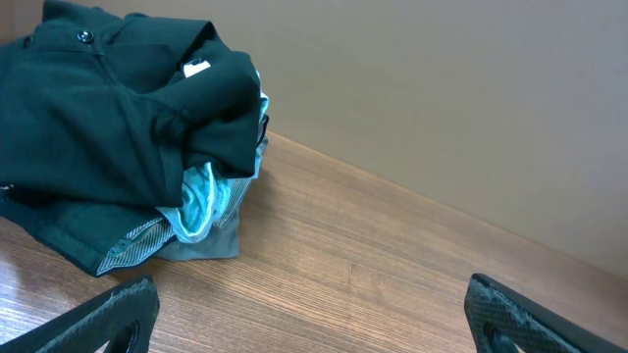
1. distance the spot at pixel [532, 21] and the spot at pixel [43, 54]
(in mm) No need to be exact. Leave out the unit.
606
2. distance the spot at pixel [548, 266] and the spot at pixel [357, 327]
(in mm) No need to be exact. Leave out the unit.
486
3. distance the spot at pixel [205, 156] and the spot at pixel [178, 48]
(in mm) No need to be exact. Leave out the unit.
126
4. How far into the scene is the spot at pixel [548, 266], counting from the camera in mm? No need to be exact. Leave out the unit.
592
5. Which is the closer of the two, the spot at pixel [205, 156] or the spot at pixel [178, 48]?
spot at pixel [205, 156]
6. what depth is the spot at pixel [532, 21] at
(in mm) No need to be exact. Leave out the unit.
477
